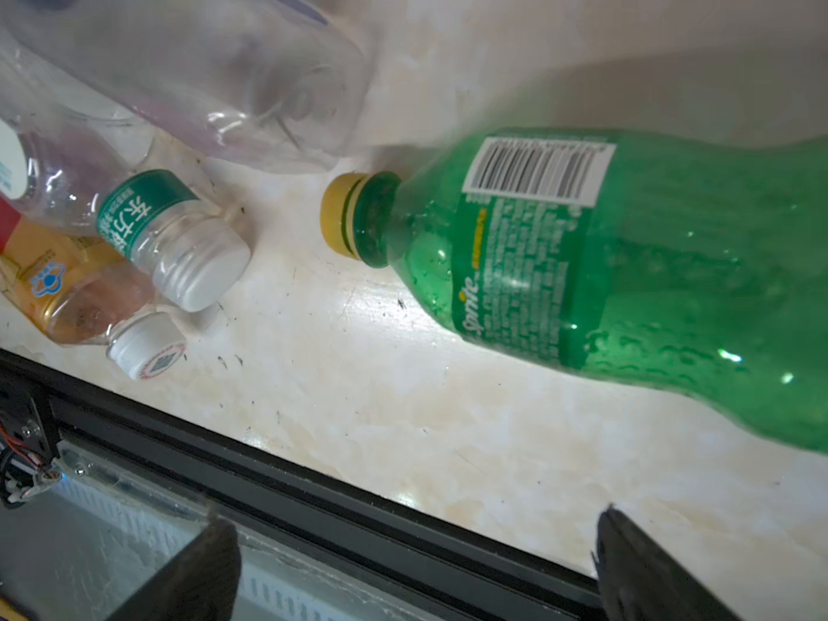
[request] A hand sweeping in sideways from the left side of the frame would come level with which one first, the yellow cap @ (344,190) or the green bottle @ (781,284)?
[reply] The yellow cap
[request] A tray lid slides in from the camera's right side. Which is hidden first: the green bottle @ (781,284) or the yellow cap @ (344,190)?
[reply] The green bottle
